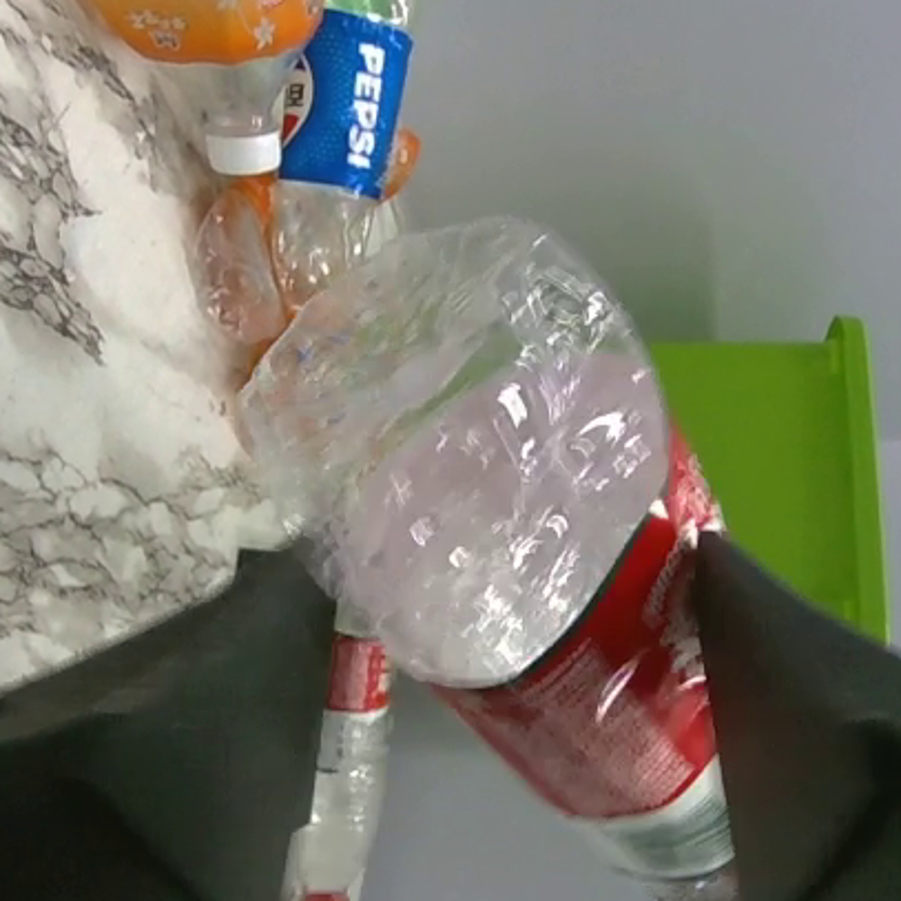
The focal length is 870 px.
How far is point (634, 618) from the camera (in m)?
0.133
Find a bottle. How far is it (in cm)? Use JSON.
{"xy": [468, 446], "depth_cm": 11.6}
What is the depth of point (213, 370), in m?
0.428
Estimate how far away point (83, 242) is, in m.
0.323
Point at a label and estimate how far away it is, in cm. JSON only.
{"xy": [350, 76], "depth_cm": 38.6}
